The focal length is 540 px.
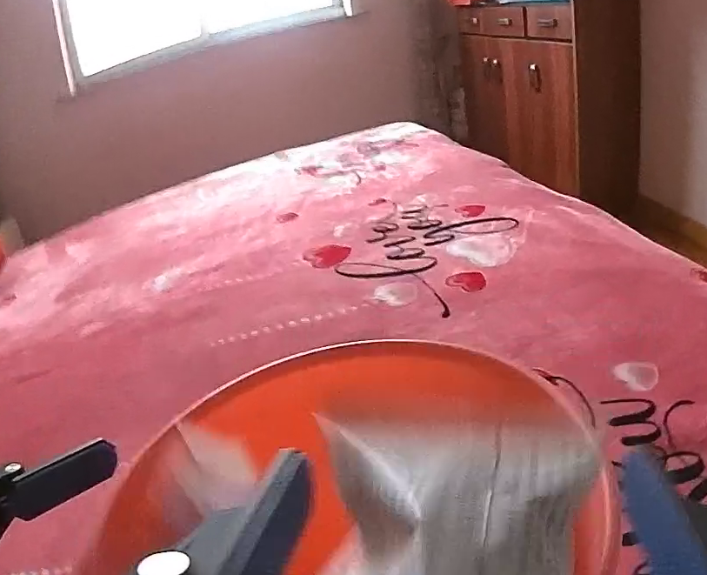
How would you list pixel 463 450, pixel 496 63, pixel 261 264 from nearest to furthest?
pixel 463 450, pixel 261 264, pixel 496 63

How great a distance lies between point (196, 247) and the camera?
3.631 feet

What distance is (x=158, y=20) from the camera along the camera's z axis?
2.25 meters

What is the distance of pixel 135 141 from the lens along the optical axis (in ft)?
7.82

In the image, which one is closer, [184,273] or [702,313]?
[702,313]

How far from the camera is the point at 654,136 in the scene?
167.6cm

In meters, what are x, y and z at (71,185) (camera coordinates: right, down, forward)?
(-1.421, -0.506, 2.371)

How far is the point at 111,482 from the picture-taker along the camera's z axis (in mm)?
554

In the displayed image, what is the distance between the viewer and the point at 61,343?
0.89m

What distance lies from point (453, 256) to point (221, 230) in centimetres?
57.6

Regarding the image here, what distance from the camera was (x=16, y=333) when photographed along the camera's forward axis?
99.3cm

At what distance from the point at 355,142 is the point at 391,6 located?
1229 millimetres

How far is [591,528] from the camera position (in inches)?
5.89

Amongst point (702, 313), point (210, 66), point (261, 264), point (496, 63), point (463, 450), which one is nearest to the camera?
point (463, 450)

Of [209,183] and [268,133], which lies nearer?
[209,183]

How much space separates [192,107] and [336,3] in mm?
859

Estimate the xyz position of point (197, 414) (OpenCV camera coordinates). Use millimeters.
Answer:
(-80, 61, 257)

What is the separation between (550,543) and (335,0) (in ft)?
9.04

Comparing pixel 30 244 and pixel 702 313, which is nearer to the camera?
pixel 702 313

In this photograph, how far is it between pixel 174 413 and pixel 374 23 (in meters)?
2.31

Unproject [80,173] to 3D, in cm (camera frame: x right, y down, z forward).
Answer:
(-136.8, -55.9, 236.1)

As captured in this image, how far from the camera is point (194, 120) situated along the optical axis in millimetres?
2424

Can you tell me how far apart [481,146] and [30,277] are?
200.3cm
